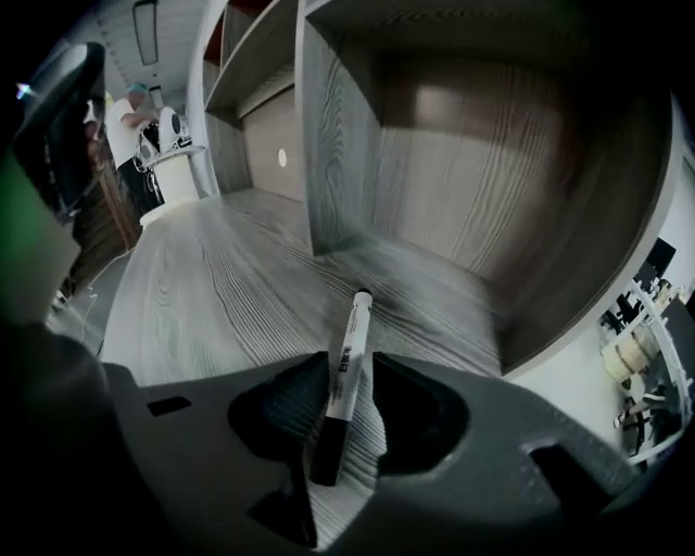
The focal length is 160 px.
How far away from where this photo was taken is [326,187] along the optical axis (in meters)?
0.175

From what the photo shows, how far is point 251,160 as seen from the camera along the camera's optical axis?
484 millimetres

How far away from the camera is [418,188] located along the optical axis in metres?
0.201

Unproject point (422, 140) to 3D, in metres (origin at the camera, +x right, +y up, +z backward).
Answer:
(0.094, 0.170, -0.162)

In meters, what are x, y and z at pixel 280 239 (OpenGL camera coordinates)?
(-0.109, 0.058, -0.251)

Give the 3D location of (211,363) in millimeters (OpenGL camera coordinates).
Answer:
(-115, -74, -104)

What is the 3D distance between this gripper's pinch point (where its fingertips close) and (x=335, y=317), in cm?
4.3

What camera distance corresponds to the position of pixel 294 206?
374 mm

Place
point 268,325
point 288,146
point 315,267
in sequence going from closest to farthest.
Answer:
point 268,325 → point 315,267 → point 288,146

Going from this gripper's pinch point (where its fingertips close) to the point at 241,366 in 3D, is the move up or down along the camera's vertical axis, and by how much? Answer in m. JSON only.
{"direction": "down", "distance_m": 0.021}

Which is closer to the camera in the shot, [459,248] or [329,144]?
[329,144]

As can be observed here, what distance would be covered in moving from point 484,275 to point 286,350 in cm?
25.7

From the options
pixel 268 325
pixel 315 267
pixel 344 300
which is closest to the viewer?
pixel 268 325

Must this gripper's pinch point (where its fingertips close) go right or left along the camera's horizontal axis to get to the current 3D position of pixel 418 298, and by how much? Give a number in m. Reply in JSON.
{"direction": "right", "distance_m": 0.083}

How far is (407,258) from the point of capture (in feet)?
0.726

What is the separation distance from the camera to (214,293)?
161 mm

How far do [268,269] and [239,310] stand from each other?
0.211ft

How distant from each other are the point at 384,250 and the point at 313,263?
0.105 metres

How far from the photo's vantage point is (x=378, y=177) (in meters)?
0.231

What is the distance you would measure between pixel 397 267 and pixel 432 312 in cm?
7.3

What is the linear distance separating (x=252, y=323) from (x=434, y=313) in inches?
7.03

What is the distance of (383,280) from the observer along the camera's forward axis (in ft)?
0.610

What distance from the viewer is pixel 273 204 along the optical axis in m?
0.391

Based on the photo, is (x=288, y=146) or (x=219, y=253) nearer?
(x=219, y=253)

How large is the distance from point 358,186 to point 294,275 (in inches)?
5.92

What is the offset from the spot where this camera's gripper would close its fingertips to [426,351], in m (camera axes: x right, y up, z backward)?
(0.073, -0.011, -0.017)

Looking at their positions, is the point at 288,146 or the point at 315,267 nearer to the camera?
the point at 315,267
